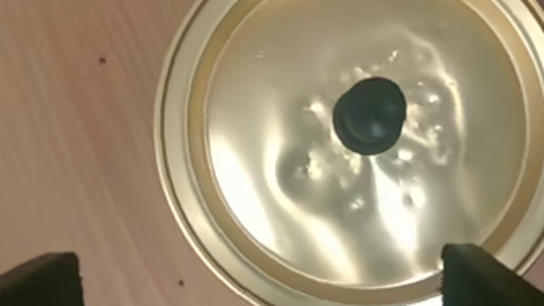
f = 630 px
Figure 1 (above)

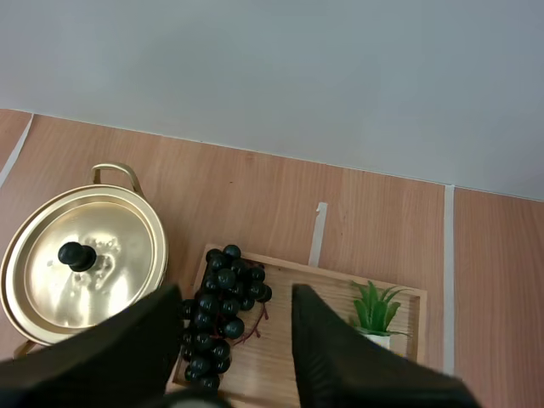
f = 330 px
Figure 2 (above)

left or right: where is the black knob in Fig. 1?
Right
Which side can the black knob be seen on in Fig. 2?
Left
